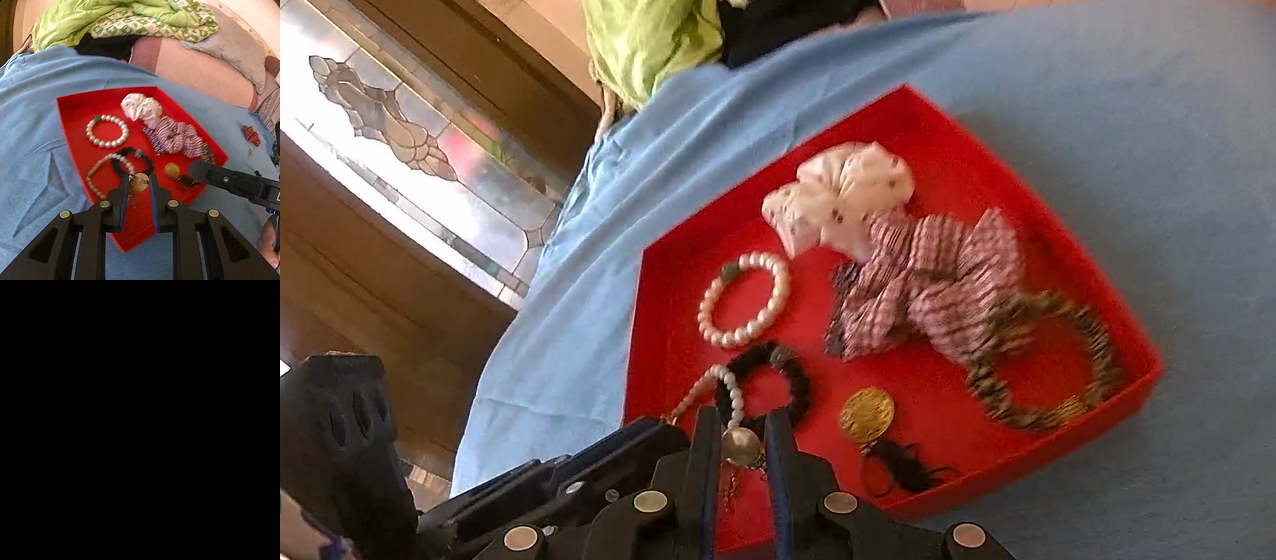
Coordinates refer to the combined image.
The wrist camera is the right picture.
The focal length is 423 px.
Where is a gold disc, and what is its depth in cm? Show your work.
Pixel: (866, 412)
Endpoints: (846, 435), (889, 394)
Span in pixels = √((889 − 846)² + (435 − 394)²) = 59 px
Actual span ≈ 2.5 cm
Depth = focal length × actual span / span in pixels = 423 × 2.5 / 59 = 17.9 cm
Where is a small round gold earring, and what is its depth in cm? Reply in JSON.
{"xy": [741, 442], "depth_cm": 12.0}
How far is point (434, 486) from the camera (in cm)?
75.6
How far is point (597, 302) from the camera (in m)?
0.399
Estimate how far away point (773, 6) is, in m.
0.450
